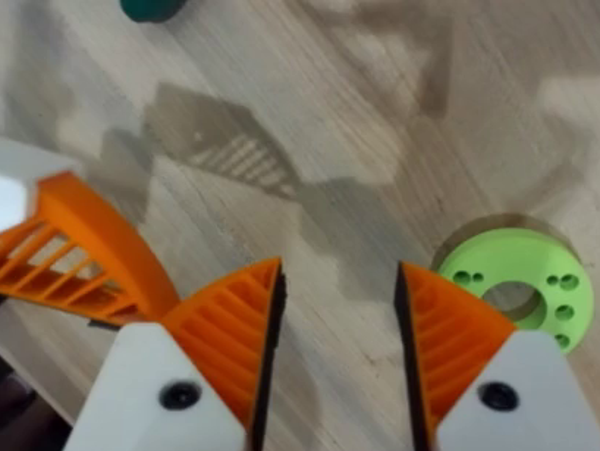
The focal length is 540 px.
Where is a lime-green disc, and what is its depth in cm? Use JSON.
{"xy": [512, 254], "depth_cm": 29.7}
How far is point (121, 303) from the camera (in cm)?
16.8
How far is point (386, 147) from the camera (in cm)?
30.4
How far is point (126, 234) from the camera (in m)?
0.164
